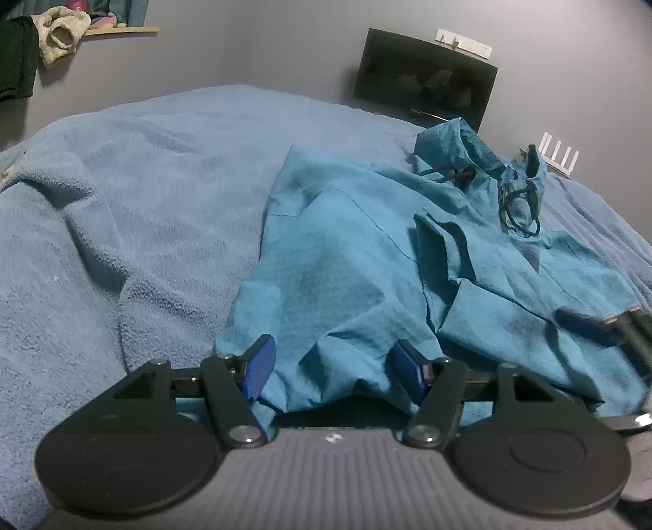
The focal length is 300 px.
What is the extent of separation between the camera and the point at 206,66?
1766 millimetres

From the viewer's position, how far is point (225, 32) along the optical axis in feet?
5.631

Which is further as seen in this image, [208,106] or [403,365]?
[208,106]

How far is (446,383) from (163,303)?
17.5 centimetres

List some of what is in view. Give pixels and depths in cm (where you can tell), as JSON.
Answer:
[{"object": "wooden shelf", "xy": [122, 31]}, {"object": "dark screen", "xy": [426, 80], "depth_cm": 146.4}, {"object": "bed", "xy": [134, 211], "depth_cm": 21.9}, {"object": "white router", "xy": [560, 165], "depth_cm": 148.2}, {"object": "teal hooded jacket", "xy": [366, 260]}]

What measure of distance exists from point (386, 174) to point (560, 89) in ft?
6.454

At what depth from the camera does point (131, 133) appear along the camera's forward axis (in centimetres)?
30.5

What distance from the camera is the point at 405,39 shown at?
1.353 metres

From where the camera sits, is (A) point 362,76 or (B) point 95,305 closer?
(B) point 95,305

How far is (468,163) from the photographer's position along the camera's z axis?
427 millimetres

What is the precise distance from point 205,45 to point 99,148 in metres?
2.159

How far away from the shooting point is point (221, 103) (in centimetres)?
64.9

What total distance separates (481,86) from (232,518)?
196.6 centimetres

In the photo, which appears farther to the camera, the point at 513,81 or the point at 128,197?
the point at 513,81

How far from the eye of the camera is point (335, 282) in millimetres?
173

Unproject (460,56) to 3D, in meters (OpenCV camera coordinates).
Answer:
(0.759, -1.246, 1.310)

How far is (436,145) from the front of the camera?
1.610ft

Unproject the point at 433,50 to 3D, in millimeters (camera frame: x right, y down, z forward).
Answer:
(606, -1283, 1344)
